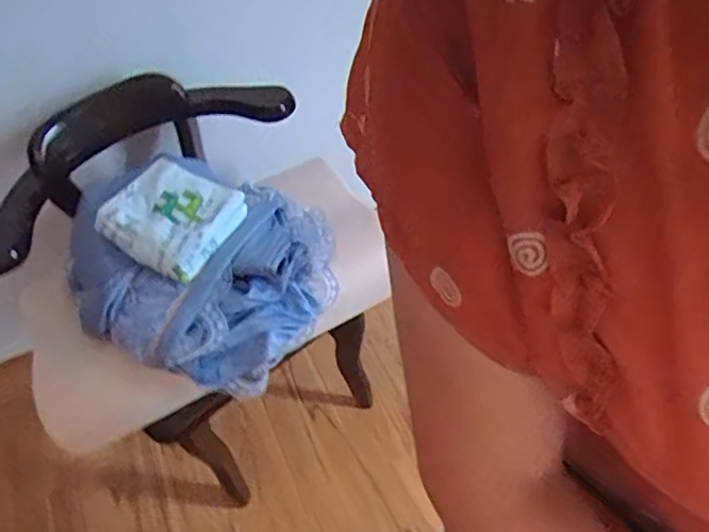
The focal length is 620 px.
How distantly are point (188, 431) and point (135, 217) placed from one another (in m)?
0.370

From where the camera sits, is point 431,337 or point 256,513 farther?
point 256,513

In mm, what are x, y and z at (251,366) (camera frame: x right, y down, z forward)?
(-160, 157, 963)

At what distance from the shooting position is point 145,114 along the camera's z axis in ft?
4.322

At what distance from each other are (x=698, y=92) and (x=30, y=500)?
164.2cm

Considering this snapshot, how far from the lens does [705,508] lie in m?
0.229

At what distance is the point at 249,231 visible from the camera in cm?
97.5

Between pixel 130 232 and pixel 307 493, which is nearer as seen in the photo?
pixel 130 232

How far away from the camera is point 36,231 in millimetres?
1073

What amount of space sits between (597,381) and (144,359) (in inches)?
32.06

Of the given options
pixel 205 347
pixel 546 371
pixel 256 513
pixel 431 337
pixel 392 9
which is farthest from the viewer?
pixel 256 513

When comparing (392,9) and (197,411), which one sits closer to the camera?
(392,9)

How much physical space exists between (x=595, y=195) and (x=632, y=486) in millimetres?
228

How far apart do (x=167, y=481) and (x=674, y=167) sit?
144.1cm

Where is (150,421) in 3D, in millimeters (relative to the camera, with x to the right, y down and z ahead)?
(-339, 259, 1026)

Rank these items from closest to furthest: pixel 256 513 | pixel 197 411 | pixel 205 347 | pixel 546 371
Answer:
pixel 546 371, pixel 205 347, pixel 197 411, pixel 256 513

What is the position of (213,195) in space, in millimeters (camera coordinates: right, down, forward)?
(-226, -113, 989)

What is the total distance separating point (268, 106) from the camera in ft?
3.603

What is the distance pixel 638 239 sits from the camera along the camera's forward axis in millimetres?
191

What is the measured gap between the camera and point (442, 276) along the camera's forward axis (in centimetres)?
25.0

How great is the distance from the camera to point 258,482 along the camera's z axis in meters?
1.403

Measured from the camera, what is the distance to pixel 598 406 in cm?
23.5

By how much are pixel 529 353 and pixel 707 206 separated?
8.9 cm
